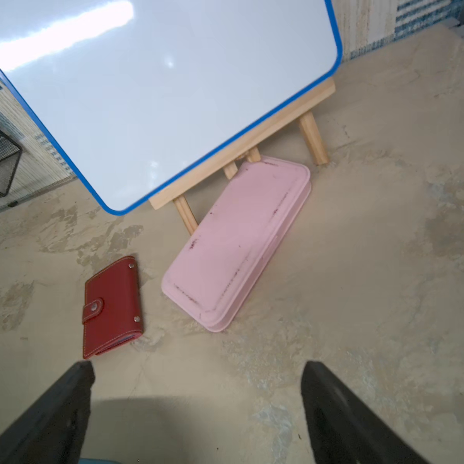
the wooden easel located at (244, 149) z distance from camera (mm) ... 279
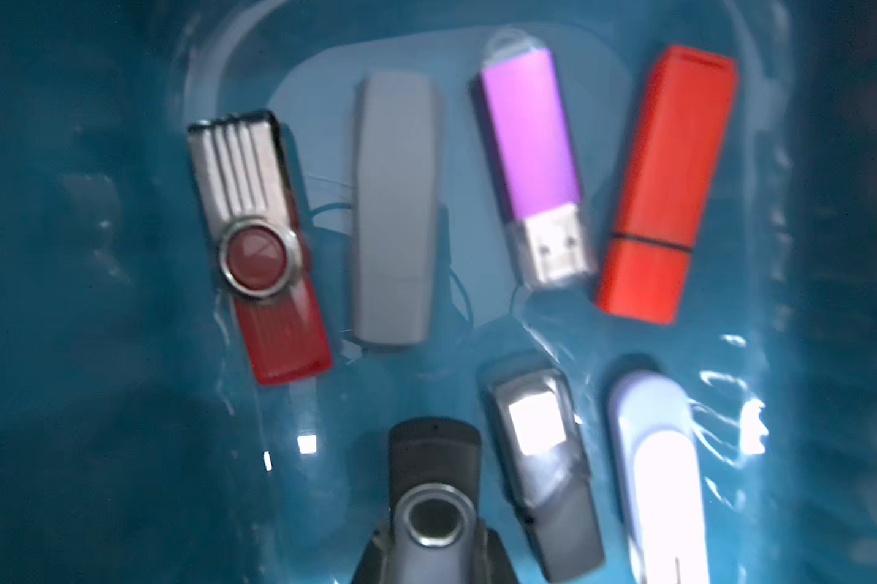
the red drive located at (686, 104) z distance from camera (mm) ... 86
